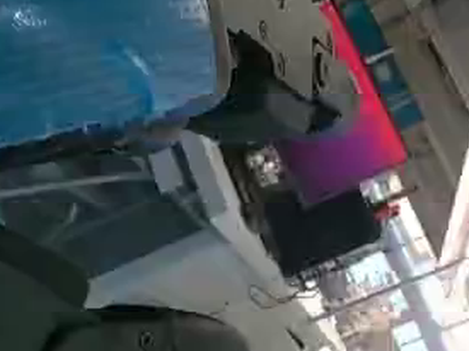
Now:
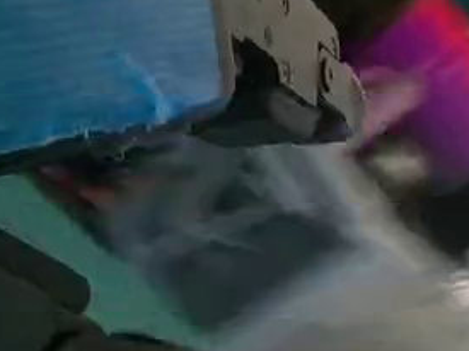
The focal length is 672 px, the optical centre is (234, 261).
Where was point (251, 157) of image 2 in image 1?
hidden
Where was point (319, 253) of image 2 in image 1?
[182, 236]
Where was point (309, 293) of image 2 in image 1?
[166, 274]
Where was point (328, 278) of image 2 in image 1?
[187, 263]
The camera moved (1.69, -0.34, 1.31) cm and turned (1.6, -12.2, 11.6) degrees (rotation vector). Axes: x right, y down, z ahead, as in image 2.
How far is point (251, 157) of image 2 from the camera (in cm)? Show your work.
In image 1: hidden, so can't triangulate
Depth by eye ≈ 188.1 cm
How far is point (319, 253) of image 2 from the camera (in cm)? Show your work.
In image 1: (182, 236)
Lens distortion: small
Without the rotation = (182, 236) rotated by (-1.6, 12.2, -11.6) degrees = (323, 251)
Disparity in x = 323 - 319 = 4 px, too small to triangulate
Depth by eye ≈ 189.6 cm
